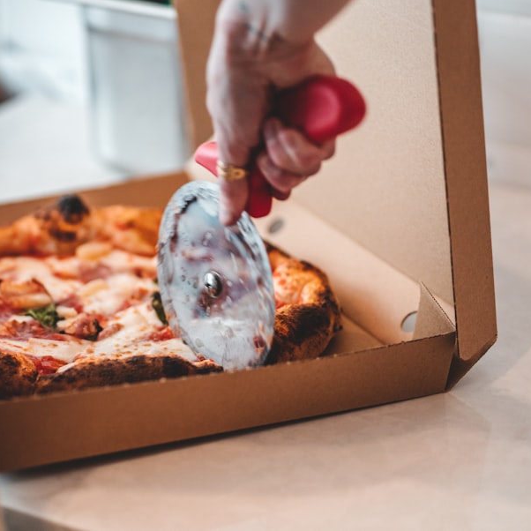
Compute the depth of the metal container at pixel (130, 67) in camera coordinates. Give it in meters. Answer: Roughly 1.264 meters from the viewpoint.
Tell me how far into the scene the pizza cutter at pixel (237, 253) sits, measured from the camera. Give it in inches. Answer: It's about 31.8 inches away.
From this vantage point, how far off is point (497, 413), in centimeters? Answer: 81.8 centimeters from the camera.
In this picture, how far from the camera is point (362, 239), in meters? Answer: Around 0.931 meters.
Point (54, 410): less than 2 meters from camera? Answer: yes
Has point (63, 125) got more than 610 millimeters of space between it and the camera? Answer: yes
